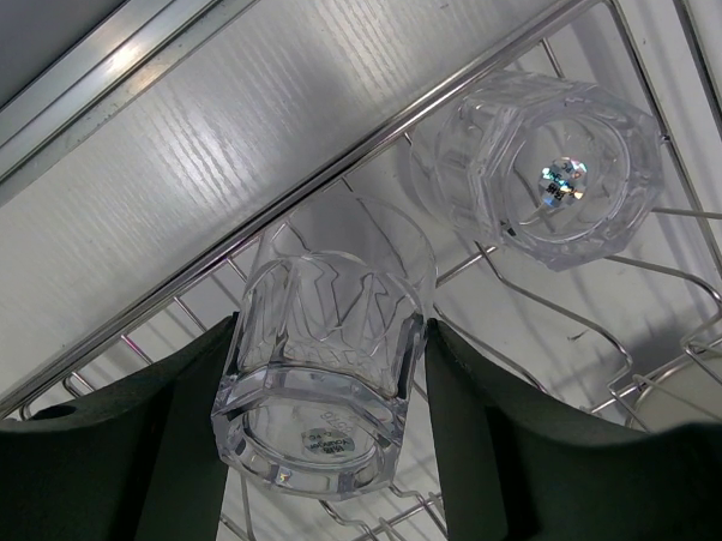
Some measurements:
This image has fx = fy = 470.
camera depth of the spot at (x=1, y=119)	0.193 m
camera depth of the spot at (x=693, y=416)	0.206 m
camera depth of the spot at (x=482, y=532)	0.080 m
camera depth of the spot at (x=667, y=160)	0.219 m
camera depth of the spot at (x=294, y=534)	0.292 m
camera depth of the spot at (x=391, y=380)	0.116 m
